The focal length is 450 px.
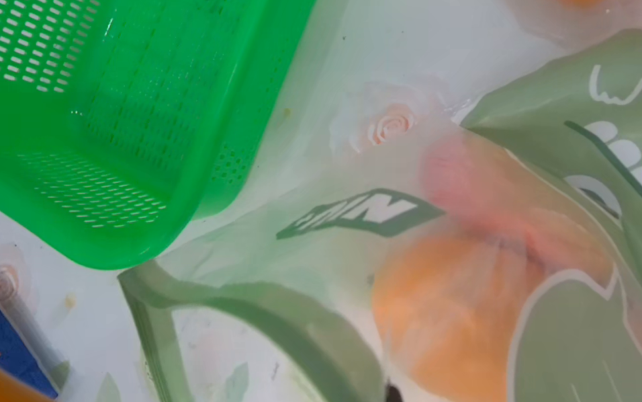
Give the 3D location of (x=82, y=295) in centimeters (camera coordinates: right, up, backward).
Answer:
(-19.0, -6.8, -40.3)

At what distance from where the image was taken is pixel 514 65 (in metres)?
0.275

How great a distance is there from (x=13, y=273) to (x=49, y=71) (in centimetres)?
16.8

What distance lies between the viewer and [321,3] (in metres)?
0.336

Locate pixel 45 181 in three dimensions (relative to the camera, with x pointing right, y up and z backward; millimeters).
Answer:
(-188, 15, -338)

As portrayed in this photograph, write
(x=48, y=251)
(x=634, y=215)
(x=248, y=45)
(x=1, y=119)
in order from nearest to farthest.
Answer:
(x=634, y=215) → (x=248, y=45) → (x=1, y=119) → (x=48, y=251)

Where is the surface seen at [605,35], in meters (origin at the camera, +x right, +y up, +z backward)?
(0.178, 0.095, -0.254)

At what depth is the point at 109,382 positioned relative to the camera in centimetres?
38.4

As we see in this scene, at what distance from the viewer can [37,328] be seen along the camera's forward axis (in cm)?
41.9

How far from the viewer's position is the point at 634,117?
0.210 metres

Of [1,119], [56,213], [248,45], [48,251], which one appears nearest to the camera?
[248,45]

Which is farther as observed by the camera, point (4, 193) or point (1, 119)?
point (1, 119)

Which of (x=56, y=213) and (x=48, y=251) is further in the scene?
(x=48, y=251)

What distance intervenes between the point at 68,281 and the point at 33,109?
5.27 inches

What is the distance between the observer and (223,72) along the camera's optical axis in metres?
0.261

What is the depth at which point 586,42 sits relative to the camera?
0.846 ft

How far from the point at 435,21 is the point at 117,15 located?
0.933 feet

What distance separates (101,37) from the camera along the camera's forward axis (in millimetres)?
412

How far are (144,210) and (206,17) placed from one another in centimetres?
15.3

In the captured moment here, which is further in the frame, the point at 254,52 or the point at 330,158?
the point at 330,158

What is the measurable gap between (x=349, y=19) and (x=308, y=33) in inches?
1.34

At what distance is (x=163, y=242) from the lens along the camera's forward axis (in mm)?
266

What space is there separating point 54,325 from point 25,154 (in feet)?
0.442
